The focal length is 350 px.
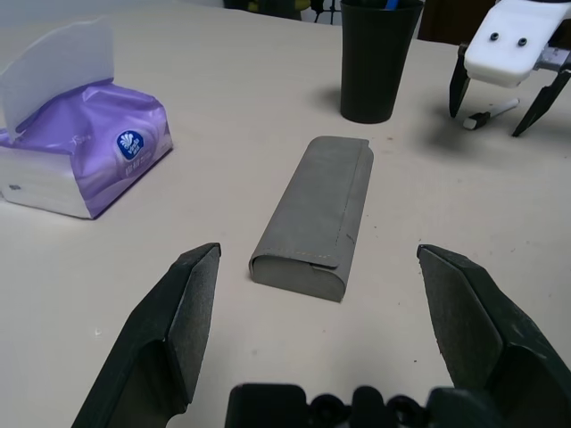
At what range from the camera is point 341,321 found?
0.639 feet

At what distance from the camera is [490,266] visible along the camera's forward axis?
0.223m

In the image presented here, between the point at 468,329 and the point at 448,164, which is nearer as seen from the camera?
the point at 468,329

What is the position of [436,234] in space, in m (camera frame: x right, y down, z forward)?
(0.107, 0.017, 0.247)

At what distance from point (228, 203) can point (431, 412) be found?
0.781 feet

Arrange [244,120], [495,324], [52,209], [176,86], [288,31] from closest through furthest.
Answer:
[495,324] → [52,209] → [244,120] → [176,86] → [288,31]

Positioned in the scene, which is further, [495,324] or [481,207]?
[481,207]

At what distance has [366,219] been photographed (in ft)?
0.856

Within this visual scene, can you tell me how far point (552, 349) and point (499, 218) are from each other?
8.67 inches

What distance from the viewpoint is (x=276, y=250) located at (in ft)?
0.660

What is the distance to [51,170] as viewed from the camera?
24.5cm

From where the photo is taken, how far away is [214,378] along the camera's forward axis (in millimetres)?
171

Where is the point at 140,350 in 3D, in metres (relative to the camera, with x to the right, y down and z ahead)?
(-0.029, 0.029, 0.071)

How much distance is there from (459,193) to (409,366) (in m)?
0.165

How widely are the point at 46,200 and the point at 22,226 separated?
0.026 m

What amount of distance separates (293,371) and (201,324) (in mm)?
94

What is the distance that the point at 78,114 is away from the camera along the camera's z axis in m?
0.266

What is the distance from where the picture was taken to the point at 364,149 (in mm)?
285

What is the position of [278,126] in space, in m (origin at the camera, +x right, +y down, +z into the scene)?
(-0.007, -0.094, 0.386)

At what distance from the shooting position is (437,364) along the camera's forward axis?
0.174 meters

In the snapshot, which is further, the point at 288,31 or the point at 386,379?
the point at 288,31

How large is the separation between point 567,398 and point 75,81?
0.325 meters

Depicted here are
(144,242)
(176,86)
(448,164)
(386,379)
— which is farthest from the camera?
(176,86)
